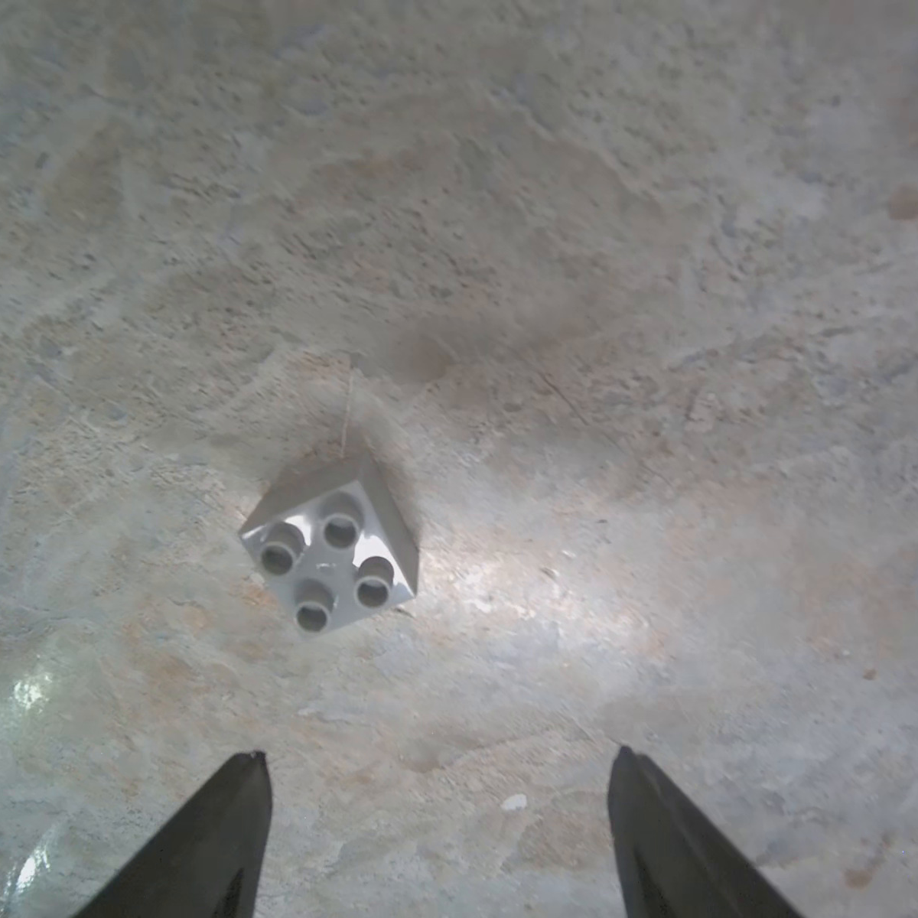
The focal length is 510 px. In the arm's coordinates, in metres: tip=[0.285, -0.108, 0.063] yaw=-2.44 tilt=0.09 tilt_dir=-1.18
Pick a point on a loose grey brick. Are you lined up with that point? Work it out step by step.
Loose grey brick: at (336, 555)
Spot straight below the gripper: (436, 603)
Gap right in the picture ≈ -0.023 m
Gap up in the picture ≈ 0.024 m
Picture right, in the arm's axes = (cos(yaw), sin(yaw)) = (cos(-2.44), sin(-2.44)) = (-0.764, -0.645)
Picture up, in the arm's axes = (-sin(yaw), cos(yaw)) = (0.645, -0.764)
Move = gap right × picture right + gap up × picture up = -0.023 × (-0.764, -0.645) + 0.024 × (0.645, -0.764) = (0.033, -0.004) m
Goal = tip + move = (0.285, -0.108) + (0.033, -0.004) = (0.318, -0.112) m
Distance to move = √(0.033² + (-0.004)²) = 0.033 m
Lined up (within 0.02 m)? 0.033 ≥ 0.02, so no
